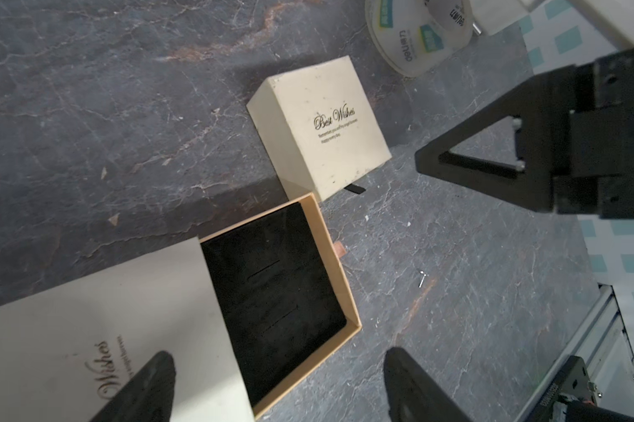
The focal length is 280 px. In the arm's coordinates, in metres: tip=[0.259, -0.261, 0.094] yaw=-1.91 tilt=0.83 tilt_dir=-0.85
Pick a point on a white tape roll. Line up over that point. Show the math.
White tape roll: at (419, 23)
Going straight down, the gripper lands at: (232, 341)
Offset right in the image ≈ 0.163 m
Offset up in the image ≈ 0.238 m
Image right, in the arm's axes = (cos(yaw), sin(yaw)) = (cos(-1.91), sin(-1.91)) = (-0.333, -0.943)
Image up, in the arm's axes = (-sin(yaw), cos(yaw)) = (0.943, -0.333)
Move = offset right * image right + offset up * image up = 0.163 * (-0.333, -0.943) + 0.238 * (0.943, -0.333) = (0.170, -0.233) m
Target = tip + move = (0.259, -0.261) + (0.170, -0.233) = (0.429, -0.494) m
Distance to move = sqrt(0.170^2 + (-0.233)^2) = 0.288 m
Lined up to begin with (within 0.02 m)? 0.288 >= 0.02, so no
